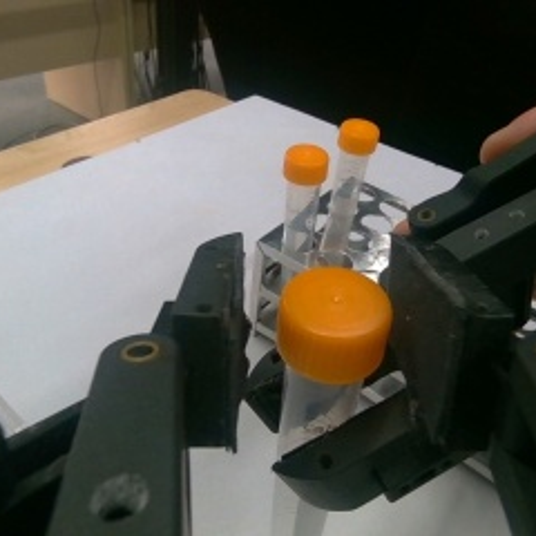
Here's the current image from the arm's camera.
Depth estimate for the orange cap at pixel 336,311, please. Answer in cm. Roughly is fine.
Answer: 8 centimeters
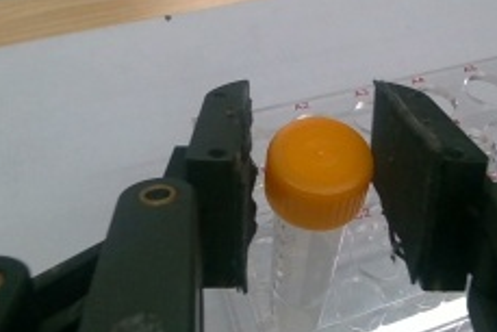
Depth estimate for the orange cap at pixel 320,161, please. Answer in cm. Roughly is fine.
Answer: 8 centimeters
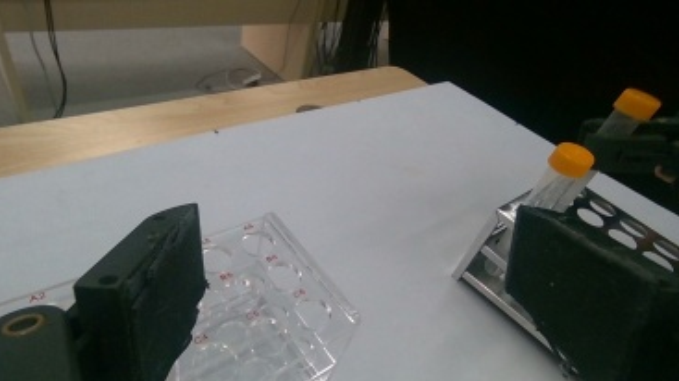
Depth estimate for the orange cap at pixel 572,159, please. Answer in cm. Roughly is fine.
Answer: 22 centimeters
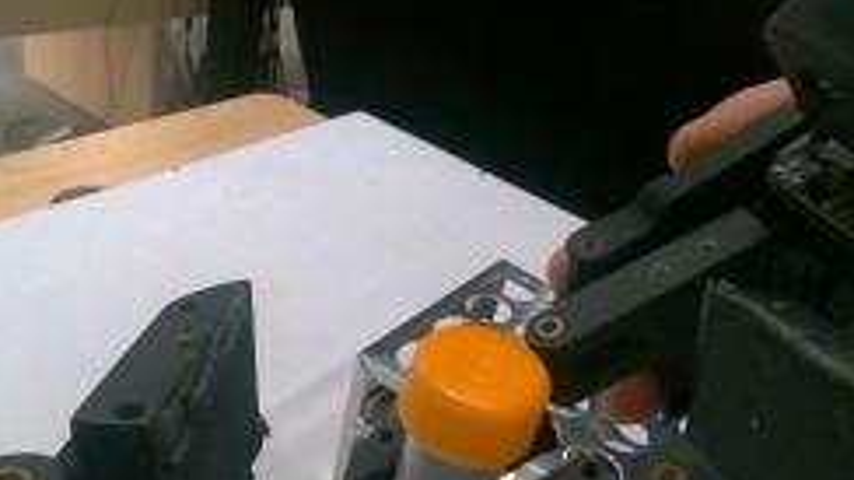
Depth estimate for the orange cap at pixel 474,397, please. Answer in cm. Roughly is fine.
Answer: 11 centimeters
